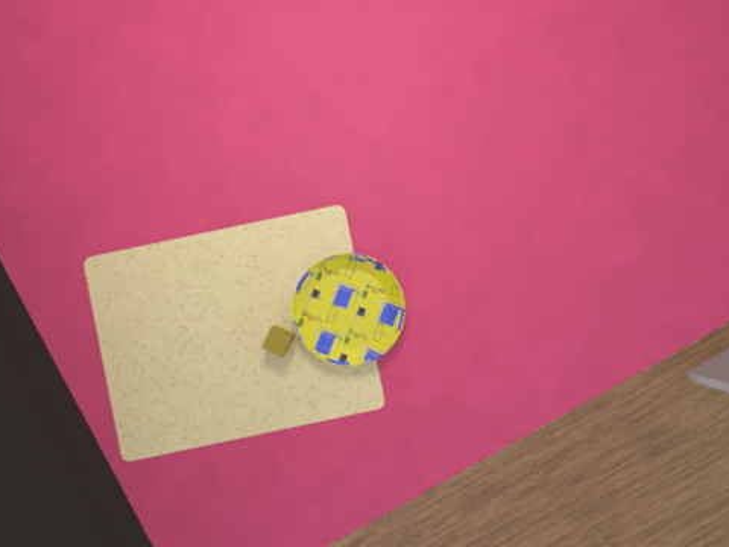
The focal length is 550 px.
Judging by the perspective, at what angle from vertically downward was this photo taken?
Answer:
2 degrees.
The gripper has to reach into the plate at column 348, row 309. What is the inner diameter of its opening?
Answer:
17.2 centimetres.
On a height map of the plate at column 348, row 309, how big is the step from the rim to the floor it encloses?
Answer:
2.0 centimetres.
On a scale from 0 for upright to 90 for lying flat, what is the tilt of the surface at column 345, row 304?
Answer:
90 degrees.
